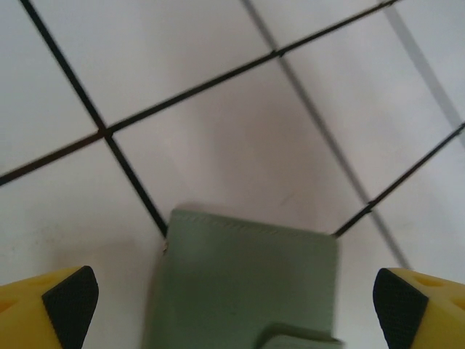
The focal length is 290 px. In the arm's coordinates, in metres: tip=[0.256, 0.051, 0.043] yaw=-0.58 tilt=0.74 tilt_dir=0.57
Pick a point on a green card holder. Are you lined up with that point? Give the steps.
Green card holder: pixel (247, 280)
Where the gripper would land if lowered vertically: (206, 268)
Error right in the image ≈ 0.019 m
Error up in the image ≈ -0.005 m
Image right, in the arm's axes = (cos(yaw), sin(yaw)) = (cos(-0.58), sin(-0.58)) = (0.836, -0.548)
Image up, in the arm's axes = (-sin(yaw), cos(yaw)) = (0.548, 0.836)
Move = error right × image right + error up × image up = 0.019 × (0.836, -0.548) + (-0.005) × (0.548, 0.836) = (0.013, -0.015) m
Goal = tip + move = (0.256, 0.051) + (0.013, -0.015) = (0.269, 0.036) m
Distance to move = √(0.013² + (-0.015)²) = 0.01985 m
Lined up (within 0.02 m)? 0.01985 < 0.02, so yes
